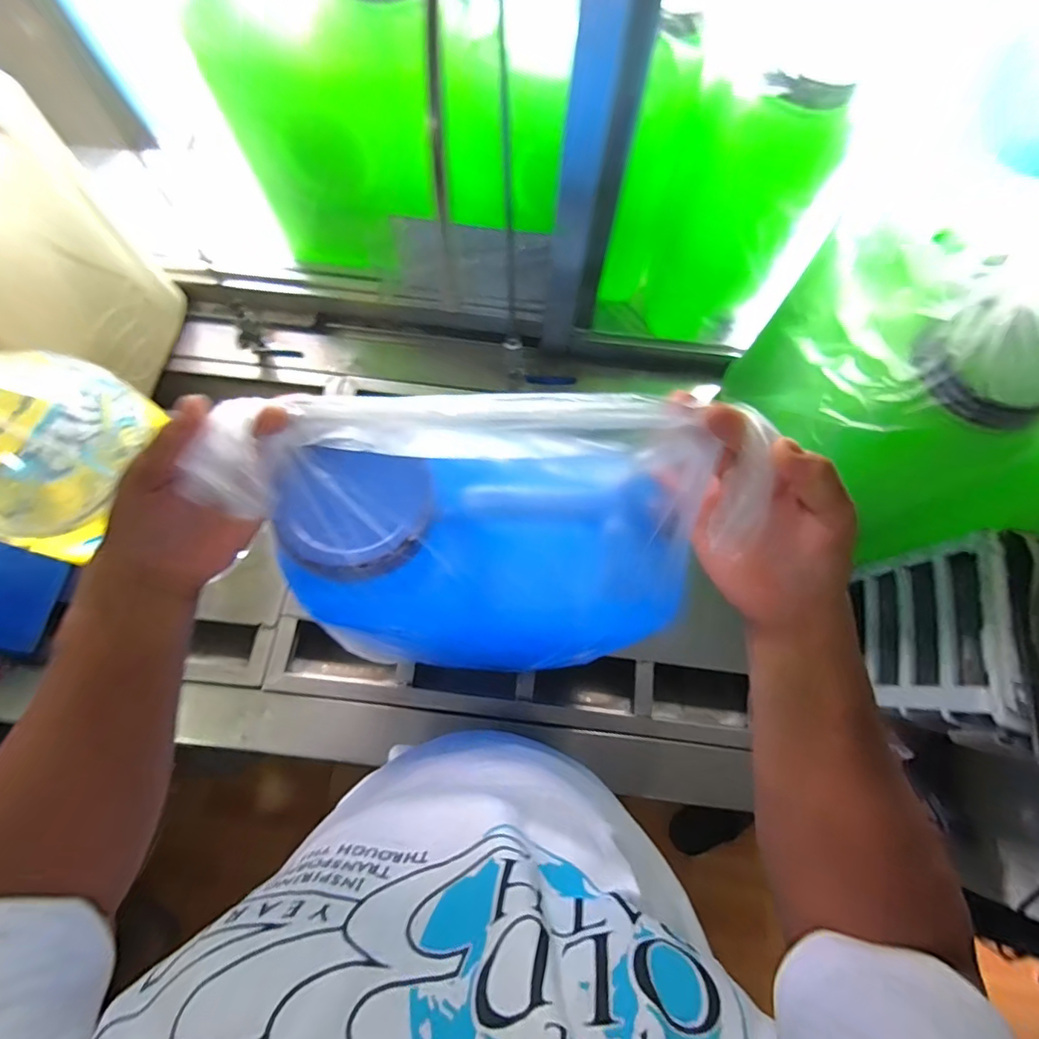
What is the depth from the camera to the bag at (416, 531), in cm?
37.5
